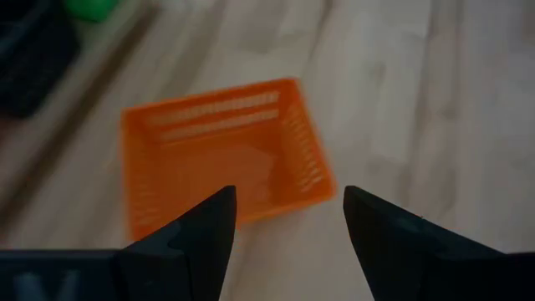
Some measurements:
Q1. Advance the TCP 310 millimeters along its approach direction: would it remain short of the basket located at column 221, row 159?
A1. no

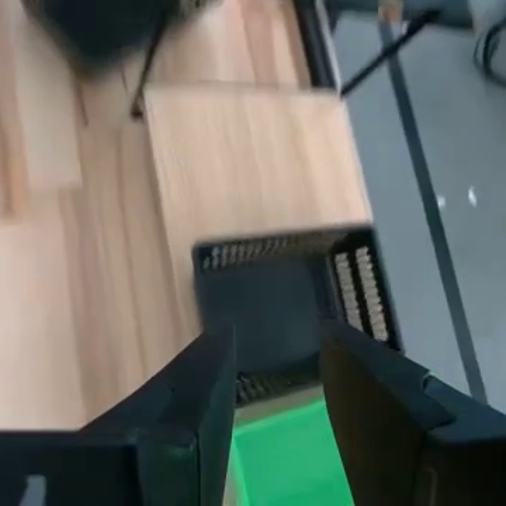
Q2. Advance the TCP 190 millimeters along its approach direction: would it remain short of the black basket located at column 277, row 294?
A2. yes

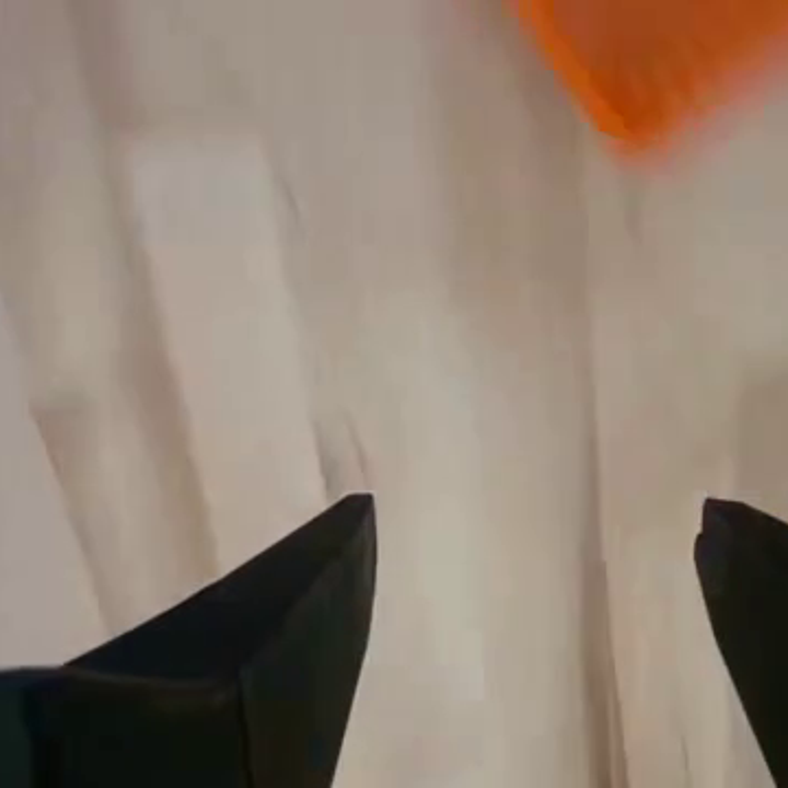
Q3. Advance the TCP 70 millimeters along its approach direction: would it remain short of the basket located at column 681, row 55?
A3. yes

